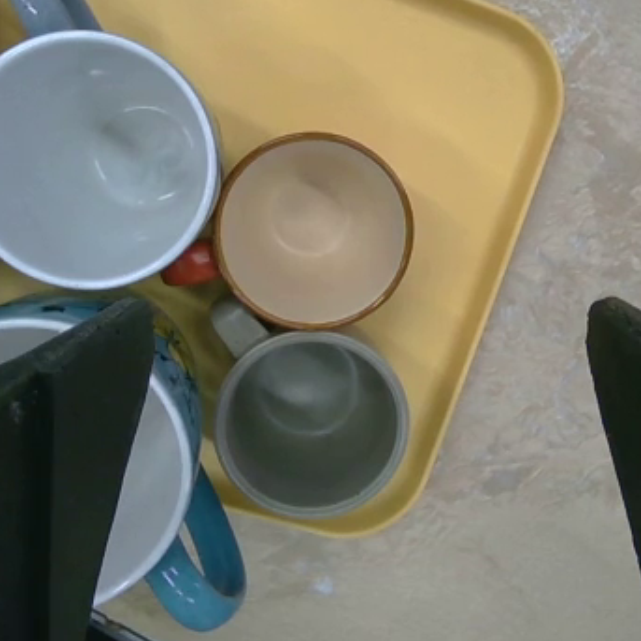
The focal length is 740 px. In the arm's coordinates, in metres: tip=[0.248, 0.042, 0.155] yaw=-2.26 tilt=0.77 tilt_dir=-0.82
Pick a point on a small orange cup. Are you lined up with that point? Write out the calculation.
Small orange cup: at (314, 232)
Spot straight below the gripper: (328, 230)
Error right in the image ≈ -0.005 m
Error up in the image ≈ 0.000 m
Image right, in the arm's axes = (cos(yaw), sin(yaw)) = (cos(-2.26), sin(-2.26)) = (-0.636, -0.772)
Image up, in the arm's axes = (-sin(yaw), cos(yaw)) = (0.772, -0.636)
Move = error right * image right + error up * image up = -0.005 * (-0.636, -0.772) + 0.000 * (0.772, -0.636) = (0.003, 0.004) m
Goal = tip + move = (0.248, 0.042) + (0.003, 0.004) = (0.251, 0.046) m
Distance to move = sqrt(0.003^2 + 0.004^2) = 0.005 m
Lined up (within 0.02 m)? 0.005 < 0.02, so yes
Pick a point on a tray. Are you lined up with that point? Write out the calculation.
Tray: at (475, 56)
Spot straight below the gripper: (328, 230)
Error right in the image ≈ 0.060 m
Error up in the image ≈ 0.067 m
Image right, in the arm's axes = (cos(yaw), sin(yaw)) = (cos(-2.26), sin(-2.26)) = (-0.636, -0.772)
Image up, in the arm's axes = (-sin(yaw), cos(yaw)) = (0.772, -0.636)
Move = error right * image right + error up * image up = 0.060 * (-0.636, -0.772) + 0.067 * (0.772, -0.636) = (0.014, -0.089) m
Goal = tip + move = (0.248, 0.042) + (0.014, -0.089) = (0.262, -0.047) m
Distance to move = sqrt(0.014^2 + (-0.089)^2) = 0.090 m
Lined up (within 0.02 m)? 0.090 >= 0.02, so no
